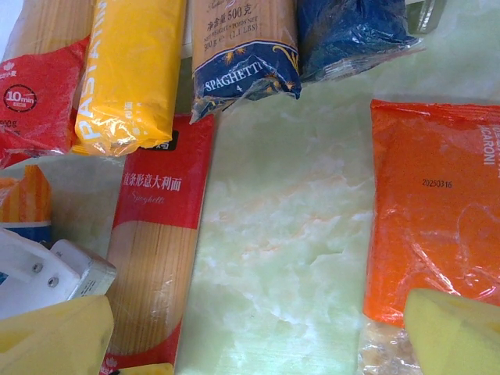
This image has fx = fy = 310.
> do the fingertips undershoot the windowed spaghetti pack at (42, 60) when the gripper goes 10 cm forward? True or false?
True
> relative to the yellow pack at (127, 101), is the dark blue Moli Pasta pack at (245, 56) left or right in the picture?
right
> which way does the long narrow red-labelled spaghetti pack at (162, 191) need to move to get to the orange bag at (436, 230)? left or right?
right
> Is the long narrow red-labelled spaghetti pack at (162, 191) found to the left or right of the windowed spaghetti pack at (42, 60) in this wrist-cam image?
right
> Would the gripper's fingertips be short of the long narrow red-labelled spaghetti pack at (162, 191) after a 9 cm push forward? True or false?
True
